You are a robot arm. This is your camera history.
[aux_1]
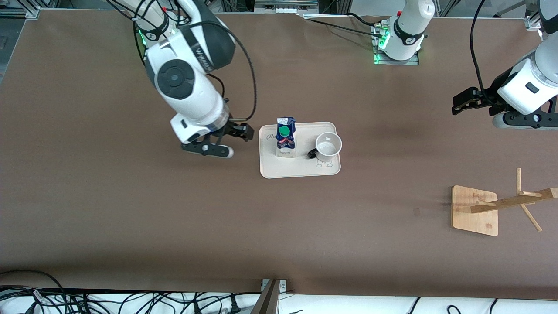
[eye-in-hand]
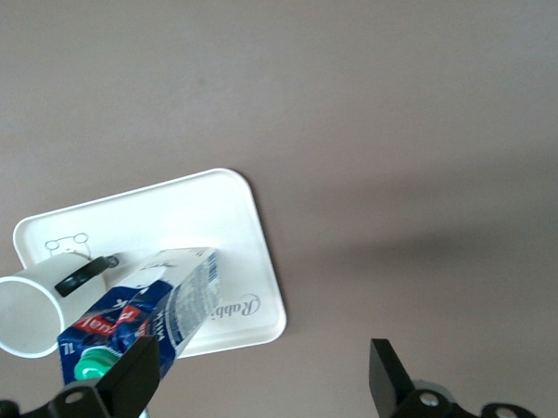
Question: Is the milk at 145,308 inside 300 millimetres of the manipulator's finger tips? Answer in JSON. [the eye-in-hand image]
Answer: {"answer": true}

